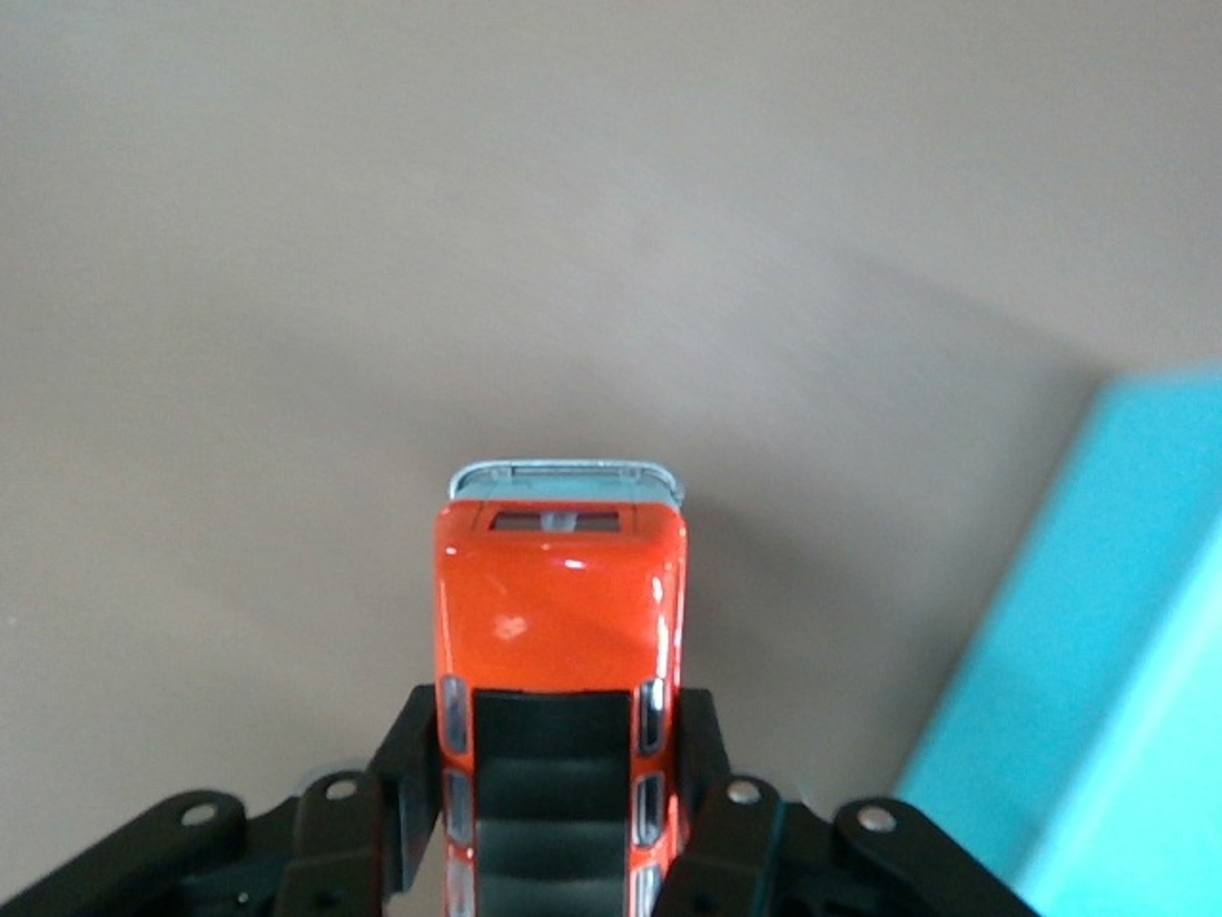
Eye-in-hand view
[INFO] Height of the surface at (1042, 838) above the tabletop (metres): 0.087
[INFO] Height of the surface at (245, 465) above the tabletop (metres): 0.000
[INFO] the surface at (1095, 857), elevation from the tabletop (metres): 0.043
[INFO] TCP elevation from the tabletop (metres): 0.130
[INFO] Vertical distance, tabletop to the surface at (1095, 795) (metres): 0.095
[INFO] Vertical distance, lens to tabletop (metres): 0.284
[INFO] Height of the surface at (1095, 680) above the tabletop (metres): 0.072
